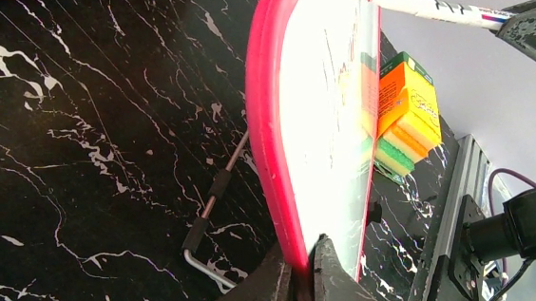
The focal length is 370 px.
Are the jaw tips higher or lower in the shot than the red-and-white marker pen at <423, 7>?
The jaw tips are lower in the shot.

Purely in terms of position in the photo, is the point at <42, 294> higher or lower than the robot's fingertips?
The point at <42, 294> is lower in the photo.

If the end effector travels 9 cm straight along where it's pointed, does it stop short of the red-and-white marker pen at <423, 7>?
yes

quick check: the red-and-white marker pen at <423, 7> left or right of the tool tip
My answer: right.

